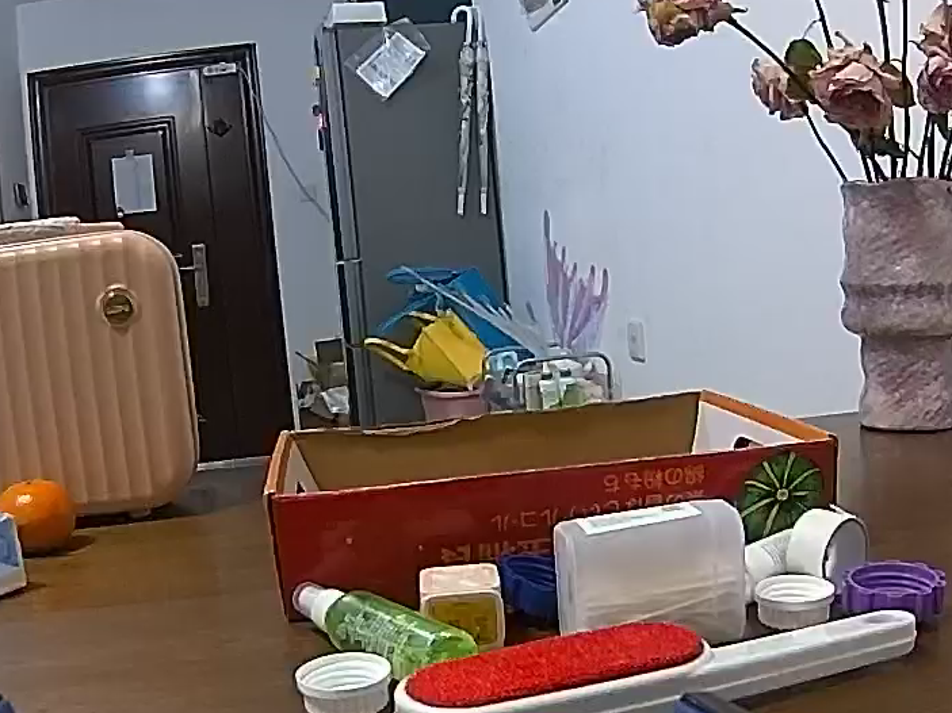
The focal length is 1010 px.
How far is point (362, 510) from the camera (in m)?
0.537
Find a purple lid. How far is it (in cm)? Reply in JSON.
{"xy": [893, 591], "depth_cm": 42.6}
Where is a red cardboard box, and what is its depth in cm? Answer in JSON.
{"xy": [486, 490], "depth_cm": 53.5}
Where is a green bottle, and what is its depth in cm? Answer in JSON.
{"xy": [385, 625], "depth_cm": 45.0}
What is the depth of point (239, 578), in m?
0.640
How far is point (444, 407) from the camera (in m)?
3.161
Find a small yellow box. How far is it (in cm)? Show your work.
Position in the image: (462, 598)
Edges: (419, 609), (502, 604)
Apparent span = sqrt((502 - 419)^2 + (609 - 604)^2) = 83 px
Physical span: about 4.0 cm
Depth = focal length * physical span / apparent span = 1010 * 4.0 / 83 = 48.7 cm
